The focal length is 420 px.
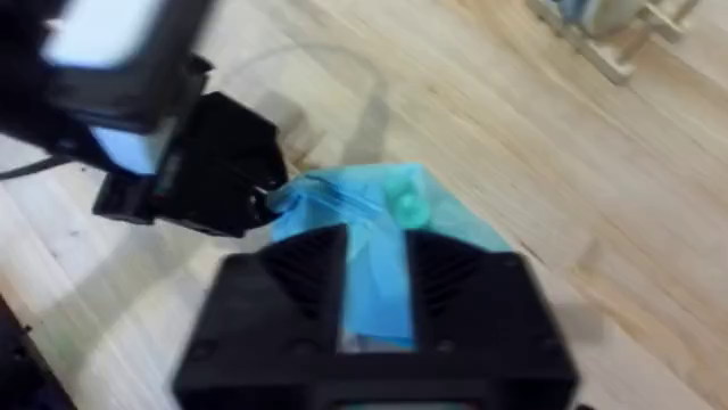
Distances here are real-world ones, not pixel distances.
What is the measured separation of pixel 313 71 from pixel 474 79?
16.3 cm

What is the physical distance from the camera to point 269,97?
0.426 m

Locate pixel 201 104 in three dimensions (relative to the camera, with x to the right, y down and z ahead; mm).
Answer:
(-104, -59, 260)

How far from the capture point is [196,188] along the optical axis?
0.831 ft

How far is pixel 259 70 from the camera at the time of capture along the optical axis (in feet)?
1.430

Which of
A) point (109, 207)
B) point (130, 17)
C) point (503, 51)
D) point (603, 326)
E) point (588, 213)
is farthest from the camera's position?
point (503, 51)

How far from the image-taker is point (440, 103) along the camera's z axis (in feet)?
1.321

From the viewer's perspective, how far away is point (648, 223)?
1.155 feet

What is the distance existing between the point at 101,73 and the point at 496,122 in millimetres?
335

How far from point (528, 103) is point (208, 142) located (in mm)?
288

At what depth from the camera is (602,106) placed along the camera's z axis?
383 millimetres

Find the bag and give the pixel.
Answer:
(375, 211)

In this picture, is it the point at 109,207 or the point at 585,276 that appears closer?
the point at 109,207

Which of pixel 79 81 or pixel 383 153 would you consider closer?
pixel 79 81

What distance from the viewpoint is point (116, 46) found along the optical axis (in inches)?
4.80

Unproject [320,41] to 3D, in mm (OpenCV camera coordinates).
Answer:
(-51, -165, 436)

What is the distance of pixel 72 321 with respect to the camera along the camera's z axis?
0.392 m

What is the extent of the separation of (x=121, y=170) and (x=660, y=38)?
464mm
